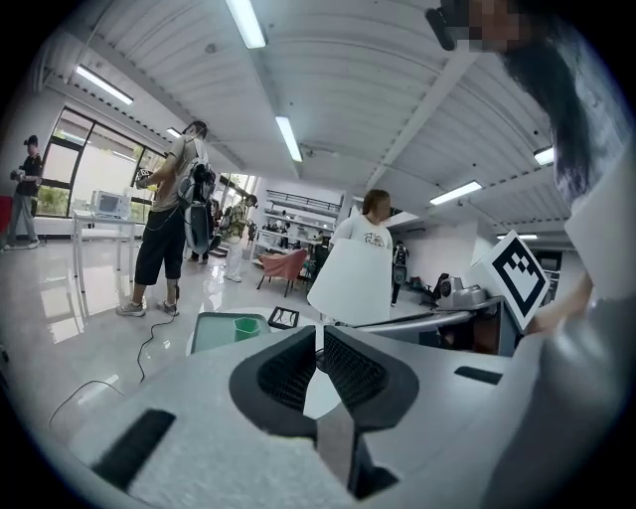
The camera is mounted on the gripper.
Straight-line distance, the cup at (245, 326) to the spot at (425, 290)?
5.51 m
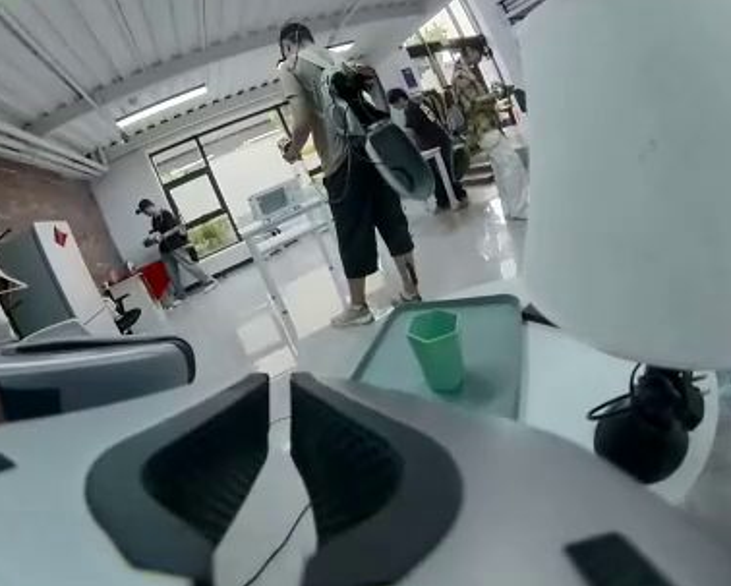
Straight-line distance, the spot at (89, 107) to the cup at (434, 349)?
3.73 m
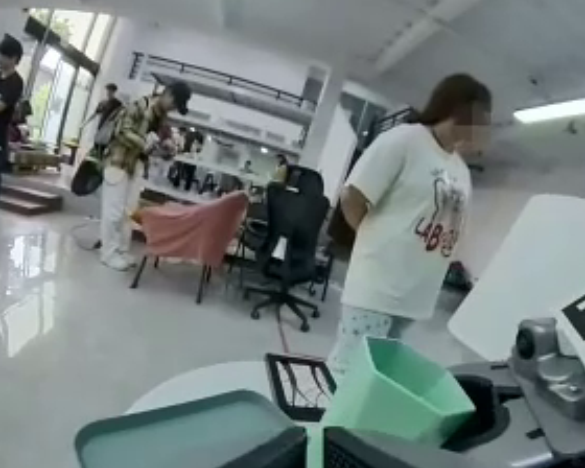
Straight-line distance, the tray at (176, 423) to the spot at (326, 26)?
3.85 m
